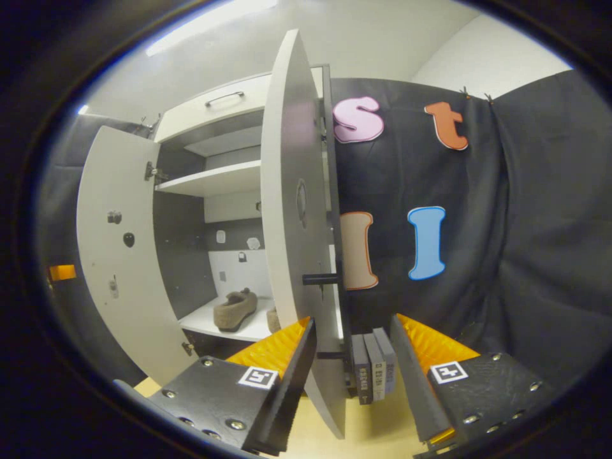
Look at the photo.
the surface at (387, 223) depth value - 671 mm
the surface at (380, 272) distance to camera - 688 mm
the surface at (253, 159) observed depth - 697 mm
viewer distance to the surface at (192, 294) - 606 mm
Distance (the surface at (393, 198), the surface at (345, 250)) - 269 mm
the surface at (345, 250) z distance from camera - 694 mm
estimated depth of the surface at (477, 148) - 597 mm
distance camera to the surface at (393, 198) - 664 mm
